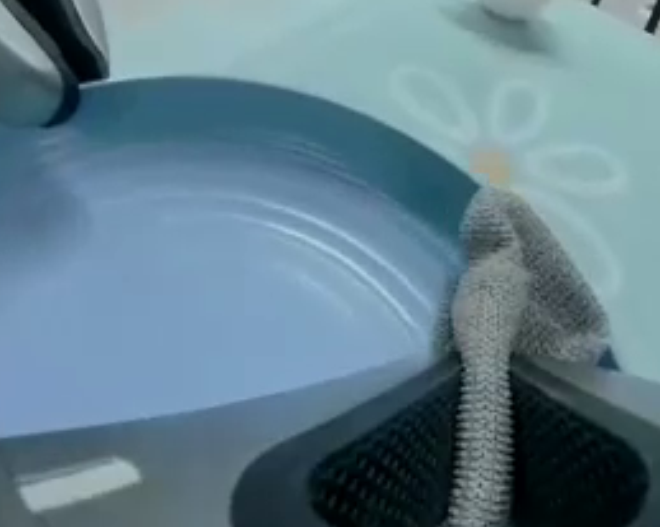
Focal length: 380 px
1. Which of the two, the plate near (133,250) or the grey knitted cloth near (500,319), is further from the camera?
The plate
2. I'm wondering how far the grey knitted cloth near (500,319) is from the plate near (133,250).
4.9 inches
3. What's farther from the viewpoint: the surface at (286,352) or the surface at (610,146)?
The surface at (610,146)
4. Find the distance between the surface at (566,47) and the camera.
8.4 inches
